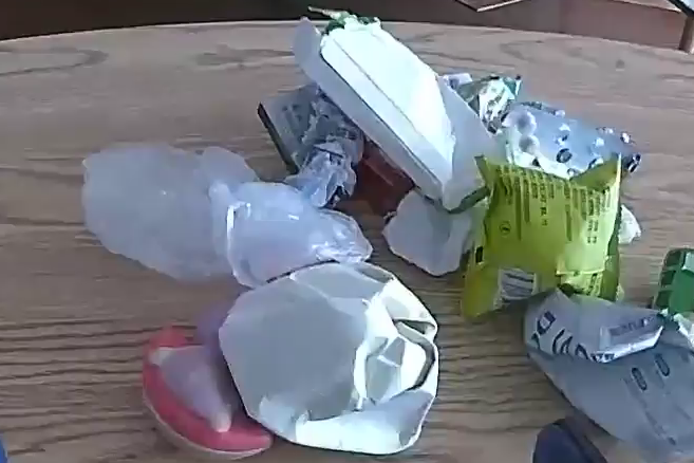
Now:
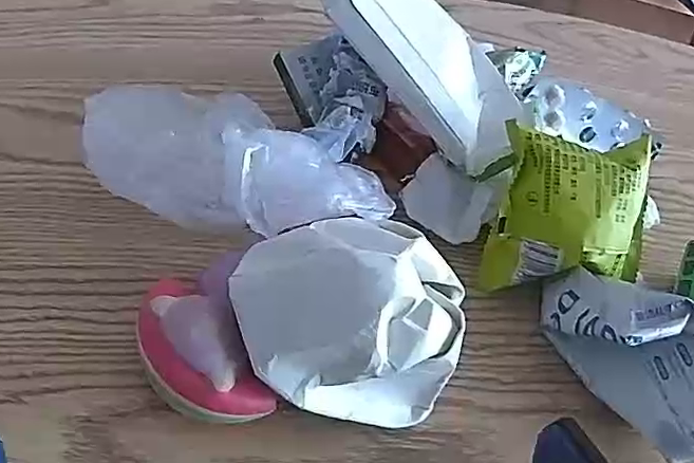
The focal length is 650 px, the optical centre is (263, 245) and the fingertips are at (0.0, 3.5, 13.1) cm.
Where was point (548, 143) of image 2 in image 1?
[517, 174]
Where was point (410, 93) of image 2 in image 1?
[384, 137]
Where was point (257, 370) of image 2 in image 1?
[249, 410]
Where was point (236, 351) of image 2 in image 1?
[230, 394]
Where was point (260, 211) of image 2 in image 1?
[245, 263]
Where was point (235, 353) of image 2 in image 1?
[229, 396]
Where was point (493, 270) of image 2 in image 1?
[475, 297]
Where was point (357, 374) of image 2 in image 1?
[341, 409]
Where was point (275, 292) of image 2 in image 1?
[261, 338]
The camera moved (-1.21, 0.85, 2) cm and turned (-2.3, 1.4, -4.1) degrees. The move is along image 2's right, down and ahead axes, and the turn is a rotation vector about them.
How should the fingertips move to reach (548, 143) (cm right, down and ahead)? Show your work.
Match in image 1: (517, 174)
Lens distortion: too large to triangulate
Estimated depth ≈ 25.0 cm
Right of the camera ≈ 11.9 cm
Down from the camera ≈ -4.2 cm
From the fingertips = (right, down, depth) − fingertips = (11.9, -4.2, 25.0) − (0.0, 3.5, 13.1) = (11.9, -7.7, 11.9) cm
Is that point where the fingertips would close? no
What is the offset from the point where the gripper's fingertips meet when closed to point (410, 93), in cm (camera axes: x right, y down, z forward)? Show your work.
Match in image 1: (384, 137)
Lens distortion: too large to triangulate
Estimated depth ≈ 27.9 cm
Right of the camera ≈ 6.5 cm
Down from the camera ≈ -6.7 cm
From the fingertips = (right, down, depth) − fingertips = (6.5, -6.7, 27.9) − (0.0, 3.5, 13.1) = (6.5, -10.2, 14.8) cm
Is that point where the fingertips would close? no
